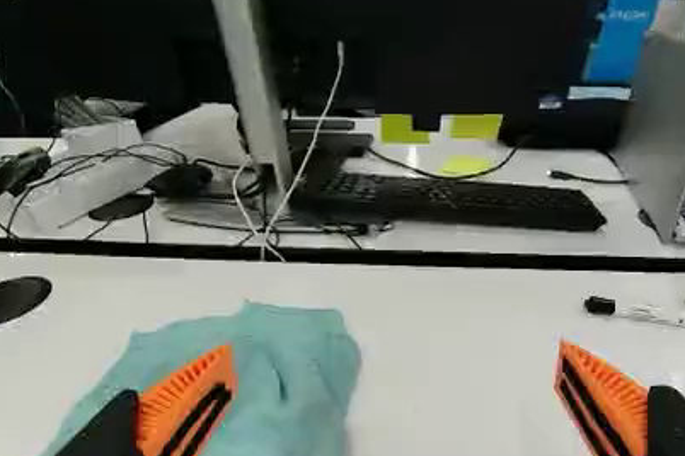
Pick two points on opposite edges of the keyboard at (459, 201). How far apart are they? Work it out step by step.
Actual span ≈ 43.3 cm
Endpoints: (294, 194), (595, 207)
Span in the image = √((595 - 294)² + (207 - 194)²) = 301 px
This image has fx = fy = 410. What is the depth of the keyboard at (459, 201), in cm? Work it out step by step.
Depth = focal length × actual span / span in the image = 410 × 43.3 / 301 = 59.0 cm
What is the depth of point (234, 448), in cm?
27.6
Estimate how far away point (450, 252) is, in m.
0.53
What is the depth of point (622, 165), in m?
0.71
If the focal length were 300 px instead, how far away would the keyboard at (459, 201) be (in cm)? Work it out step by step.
Depth = focal length × actual span / span in the image = 300 × 43.3 / 301 = 43.2 cm
